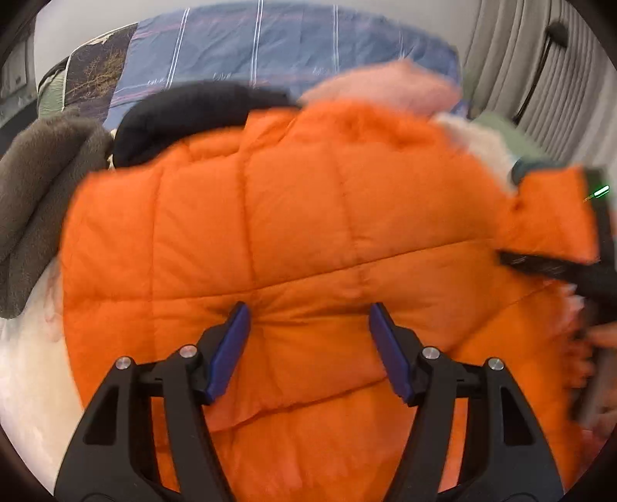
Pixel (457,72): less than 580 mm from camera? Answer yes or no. No.
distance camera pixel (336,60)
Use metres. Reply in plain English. Pixel (336,60) lies at roughly 0.699 m from the camera.
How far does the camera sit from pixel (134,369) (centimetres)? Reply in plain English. In this image, the depth of pixel (134,369) is roughly 6.1 cm.
